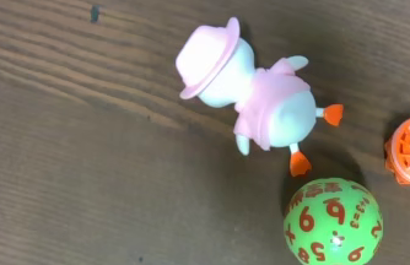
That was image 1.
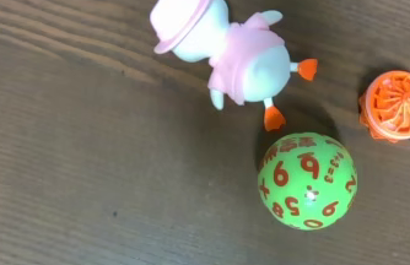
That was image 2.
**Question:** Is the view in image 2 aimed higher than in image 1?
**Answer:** No.

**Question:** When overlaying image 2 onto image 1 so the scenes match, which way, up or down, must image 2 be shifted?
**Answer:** Down.

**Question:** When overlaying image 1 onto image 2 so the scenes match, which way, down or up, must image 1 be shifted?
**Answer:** Up.

